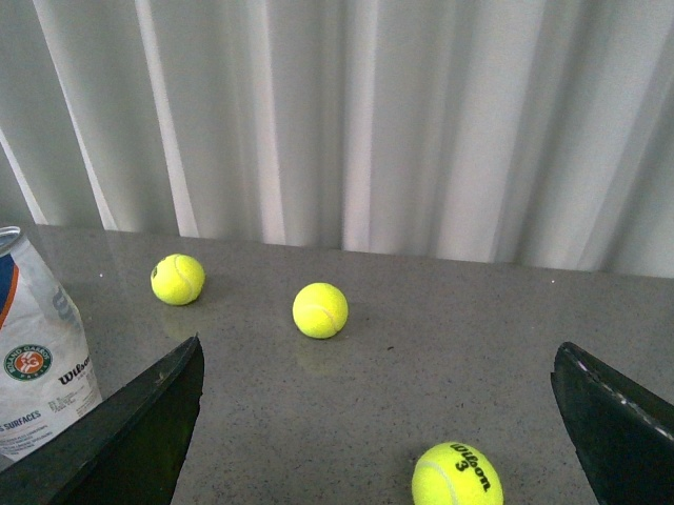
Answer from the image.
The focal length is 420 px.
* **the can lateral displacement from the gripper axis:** 20 cm to the left
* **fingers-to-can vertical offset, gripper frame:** 14 cm down
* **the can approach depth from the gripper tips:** 13 cm
